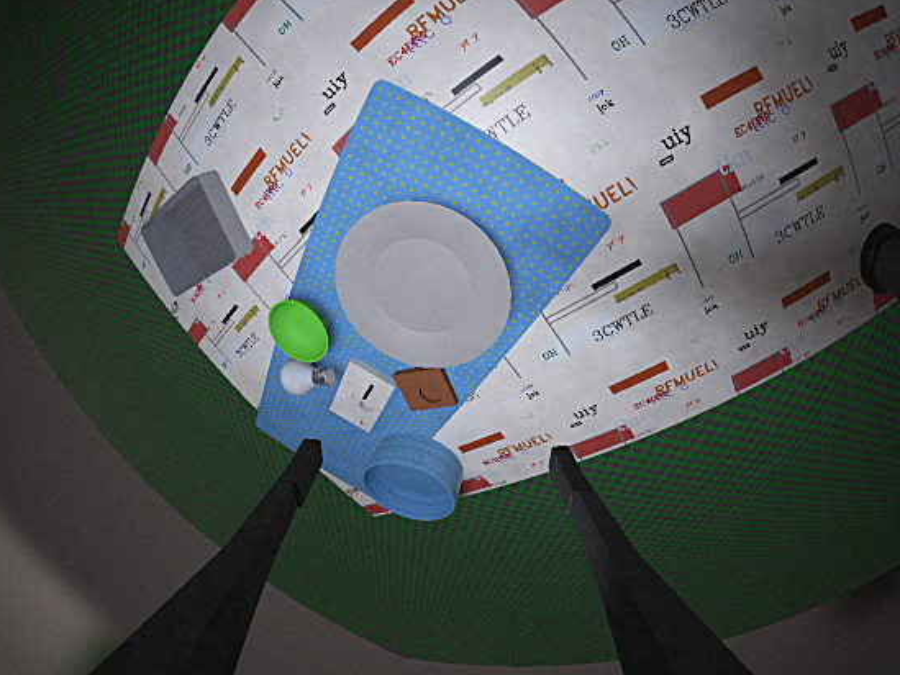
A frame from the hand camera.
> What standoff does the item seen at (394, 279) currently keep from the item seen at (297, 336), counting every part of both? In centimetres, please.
3.2 centimetres
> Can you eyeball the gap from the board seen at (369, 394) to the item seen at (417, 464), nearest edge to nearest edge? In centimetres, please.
2.7 centimetres
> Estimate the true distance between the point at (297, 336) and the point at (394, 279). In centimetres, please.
18.9 centimetres
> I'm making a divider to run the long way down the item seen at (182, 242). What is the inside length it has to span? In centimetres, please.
18.6 centimetres
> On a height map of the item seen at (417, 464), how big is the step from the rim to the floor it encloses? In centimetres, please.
5.5 centimetres
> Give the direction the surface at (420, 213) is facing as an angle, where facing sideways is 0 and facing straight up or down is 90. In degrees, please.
78°
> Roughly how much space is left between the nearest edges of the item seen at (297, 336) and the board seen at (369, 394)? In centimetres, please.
3.7 centimetres
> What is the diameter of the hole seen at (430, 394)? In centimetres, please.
3.3 centimetres
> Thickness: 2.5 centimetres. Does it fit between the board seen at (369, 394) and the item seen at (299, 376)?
no
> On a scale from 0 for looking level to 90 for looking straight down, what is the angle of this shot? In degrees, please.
55°
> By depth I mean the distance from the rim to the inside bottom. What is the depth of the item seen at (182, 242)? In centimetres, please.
3.5 centimetres
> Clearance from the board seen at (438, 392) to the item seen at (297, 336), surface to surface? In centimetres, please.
9.6 centimetres
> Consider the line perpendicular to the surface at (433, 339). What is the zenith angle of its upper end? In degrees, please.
18°
